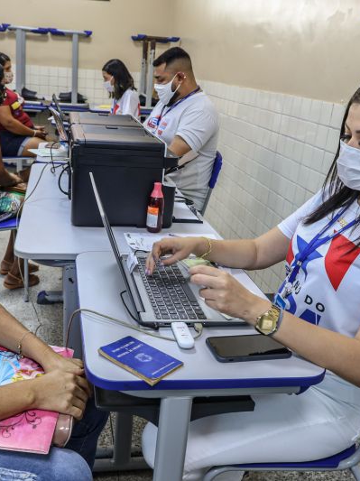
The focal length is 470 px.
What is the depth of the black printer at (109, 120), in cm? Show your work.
Edge pixels: (69, 118), (137, 121)
True size ≈ 33.9 cm
Apparent size = √((137 - 69)² + (121 - 118)²) = 68 px
Depth = focal length × true size / apparent size = 470 × 33.9 / 68 = 234.3 cm
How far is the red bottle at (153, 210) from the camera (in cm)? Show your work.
Edge pixels: (156, 181), (153, 232)
True size ≈ 18.4 cm
Apparent size = √((156 - 153)² + (232 - 181)²) = 51 px
Depth = focal length × true size / apparent size = 470 × 18.4 / 51 = 169.6 cm
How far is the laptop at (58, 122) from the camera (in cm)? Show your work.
Edge pixels: (52, 107), (66, 142)
True size ≈ 22.2 cm
Apparent size = √((66 - 52)² + (142 - 107)²) = 38 px
Depth = focal length × true size / apparent size = 470 × 22.2 / 38 = 274.6 cm
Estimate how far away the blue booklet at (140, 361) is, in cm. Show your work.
Edge pixels: (98, 350), (183, 363)
True size ≈ 17.5 cm
Apparent size = √((183 - 98)² + (363 - 350)²) = 86 px
Depth = focal length × true size / apparent size = 470 × 17.5 / 86 = 95.6 cm
